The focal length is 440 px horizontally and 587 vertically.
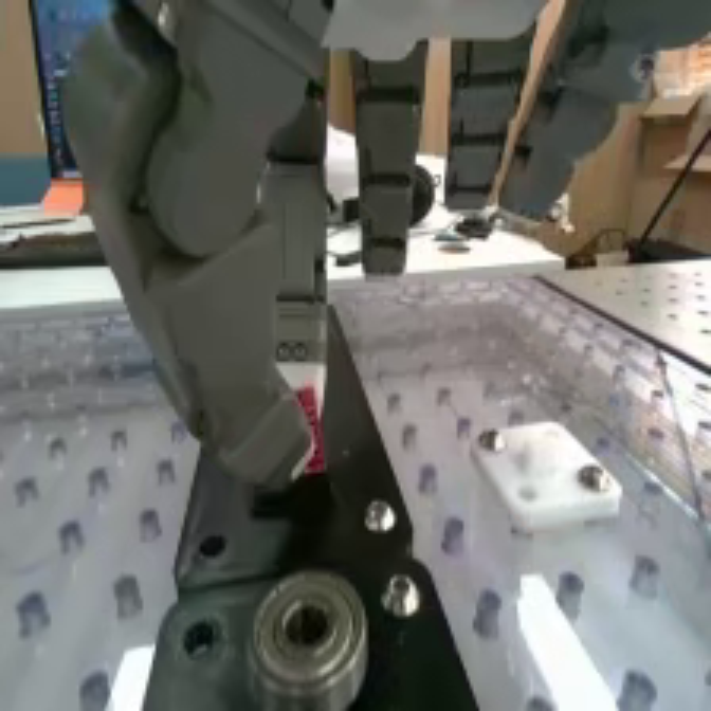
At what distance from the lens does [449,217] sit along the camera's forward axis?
1.01 metres

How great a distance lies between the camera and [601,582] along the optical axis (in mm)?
123

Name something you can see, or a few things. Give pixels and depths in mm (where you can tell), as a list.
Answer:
- black plate (372,461): 156 mm
- white block (547,477): 148 mm
- round metal post (309,642)

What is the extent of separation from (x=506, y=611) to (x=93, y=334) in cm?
28.5

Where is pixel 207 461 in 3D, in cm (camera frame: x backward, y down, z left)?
(-15.5, 2.9, 5.4)

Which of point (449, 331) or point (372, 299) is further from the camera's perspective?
point (372, 299)

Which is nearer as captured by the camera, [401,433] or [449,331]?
[401,433]

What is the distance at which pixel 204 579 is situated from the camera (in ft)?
0.38

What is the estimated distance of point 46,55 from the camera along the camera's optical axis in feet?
2.82

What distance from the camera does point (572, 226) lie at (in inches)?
102.62

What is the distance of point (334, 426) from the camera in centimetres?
17.4

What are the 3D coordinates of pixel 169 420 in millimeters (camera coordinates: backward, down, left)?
(-201, 23, 88)

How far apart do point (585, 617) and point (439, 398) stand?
0.10 metres

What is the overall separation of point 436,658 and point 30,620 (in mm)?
109

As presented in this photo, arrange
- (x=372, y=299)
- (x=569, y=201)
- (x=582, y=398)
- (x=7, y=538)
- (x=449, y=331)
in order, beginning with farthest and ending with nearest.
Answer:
(x=569, y=201) > (x=372, y=299) > (x=449, y=331) > (x=582, y=398) > (x=7, y=538)

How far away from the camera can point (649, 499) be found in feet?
0.49

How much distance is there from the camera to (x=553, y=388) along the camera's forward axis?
0.21m

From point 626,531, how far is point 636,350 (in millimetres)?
137
